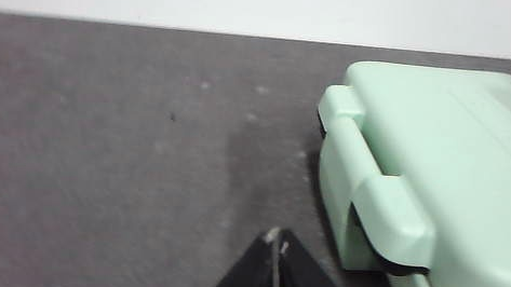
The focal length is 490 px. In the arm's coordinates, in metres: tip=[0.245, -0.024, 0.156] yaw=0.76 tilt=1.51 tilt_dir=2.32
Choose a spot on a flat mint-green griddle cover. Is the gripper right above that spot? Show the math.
Flat mint-green griddle cover: at (462, 182)
Going straight down, the gripper lands: below the image
Error right in the image ≈ 0.102 m
Error up in the image ≈ 0.122 m
Image right, in the arm's axes = (cos(yaw), sin(yaw)) = (cos(0.76), sin(0.76)) = (0.725, 0.689)
Image up, in the arm's axes = (-sin(yaw), cos(yaw)) = (-0.689, 0.725)
Move = error right × image right + error up × image up = 0.102 × (0.725, 0.689) + 0.122 × (-0.689, 0.725) = (-0.010, 0.159) m
Goal = tip + move = (0.245, -0.024) + (-0.010, 0.159) = (0.235, 0.135) m
Length of the move = √((-0.010)² + 0.159²) = 0.159 m
Lined up (within 0.02 m)? 0.159 ≥ 0.02, so no
